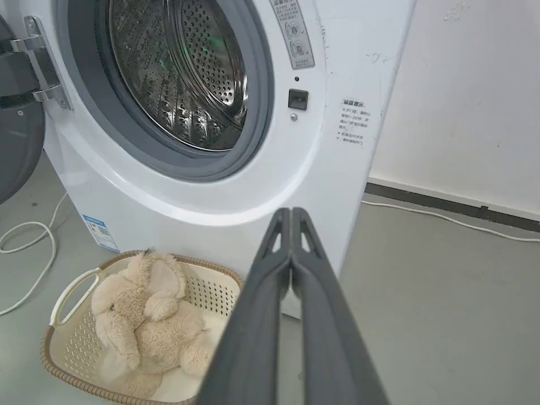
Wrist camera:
Which of the surface at x=340, y=219 or the surface at x=374, y=289 is the shorter distance from the camera? surface at x=340, y=219
Which of the surface at x=360, y=27 or the surface at x=214, y=58 is the shorter distance from the camera? surface at x=360, y=27
Which of the surface at x=513, y=221 or the surface at x=174, y=167 is the shorter distance from the camera? surface at x=174, y=167
